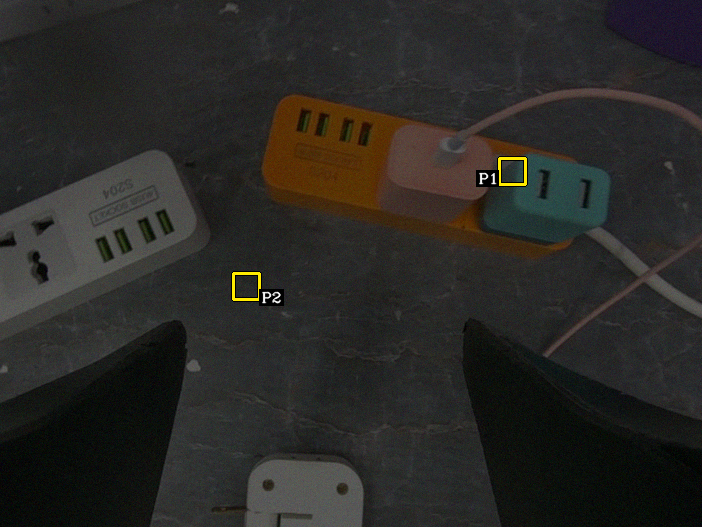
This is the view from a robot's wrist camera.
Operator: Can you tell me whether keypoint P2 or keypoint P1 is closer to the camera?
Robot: keypoint P1
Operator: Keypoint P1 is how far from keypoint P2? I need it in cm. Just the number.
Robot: 14
